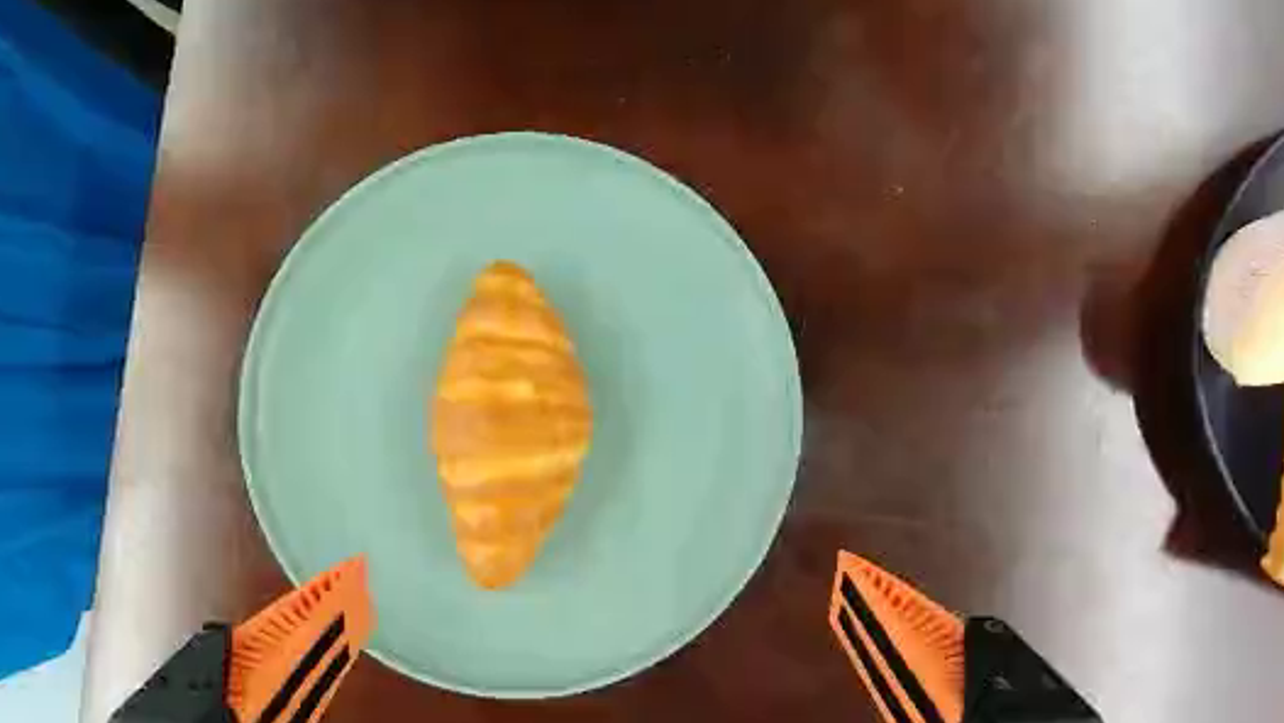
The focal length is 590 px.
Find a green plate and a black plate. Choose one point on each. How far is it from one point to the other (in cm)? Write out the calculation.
Green plate: at (667, 306), depth ≈ 27.2 cm
Black plate: at (1238, 450), depth ≈ 26.3 cm
Difference in the image plane ≈ 27.3 cm
Depth difference = 27.2 − 26.3 = 0.9 cm
Distance = √(difference in the image plane² + depth difference²) = √(27.3² + 0.9²) = 27.3 cm
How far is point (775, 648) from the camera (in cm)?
27.9
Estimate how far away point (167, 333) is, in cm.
28.9
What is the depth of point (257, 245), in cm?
28.7
